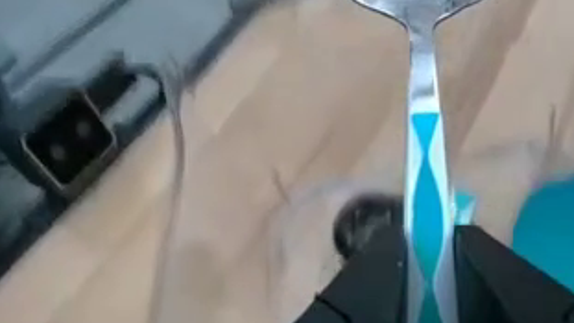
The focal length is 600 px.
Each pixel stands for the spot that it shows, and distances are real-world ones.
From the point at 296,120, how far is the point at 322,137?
0.023 meters

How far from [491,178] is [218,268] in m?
0.135

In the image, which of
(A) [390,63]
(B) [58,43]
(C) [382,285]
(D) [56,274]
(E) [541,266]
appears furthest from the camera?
(B) [58,43]

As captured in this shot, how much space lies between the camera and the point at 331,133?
0.326m

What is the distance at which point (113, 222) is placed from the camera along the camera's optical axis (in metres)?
0.327

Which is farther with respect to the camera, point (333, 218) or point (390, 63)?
point (390, 63)

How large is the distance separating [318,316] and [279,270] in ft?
0.672

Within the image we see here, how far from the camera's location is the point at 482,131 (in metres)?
0.296

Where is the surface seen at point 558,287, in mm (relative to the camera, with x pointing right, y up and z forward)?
(36, -17, 75)

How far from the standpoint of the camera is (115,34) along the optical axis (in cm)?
211.5

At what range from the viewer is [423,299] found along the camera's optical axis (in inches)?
3.62

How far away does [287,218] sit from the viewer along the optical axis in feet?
0.964

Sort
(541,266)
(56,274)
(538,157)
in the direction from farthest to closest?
(56,274), (538,157), (541,266)

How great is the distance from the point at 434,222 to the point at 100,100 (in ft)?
0.930

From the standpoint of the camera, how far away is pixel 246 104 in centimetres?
36.5

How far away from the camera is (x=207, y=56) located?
412 millimetres

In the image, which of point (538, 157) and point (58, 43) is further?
point (58, 43)

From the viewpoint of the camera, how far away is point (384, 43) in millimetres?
369

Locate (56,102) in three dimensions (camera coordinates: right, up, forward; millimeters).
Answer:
(-118, 31, 328)

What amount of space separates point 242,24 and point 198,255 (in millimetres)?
196

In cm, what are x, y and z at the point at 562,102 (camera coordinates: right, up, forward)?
(14.3, 3.1, 29.4)

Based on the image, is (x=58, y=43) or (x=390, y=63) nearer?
(x=390, y=63)

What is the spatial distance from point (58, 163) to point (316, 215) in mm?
141
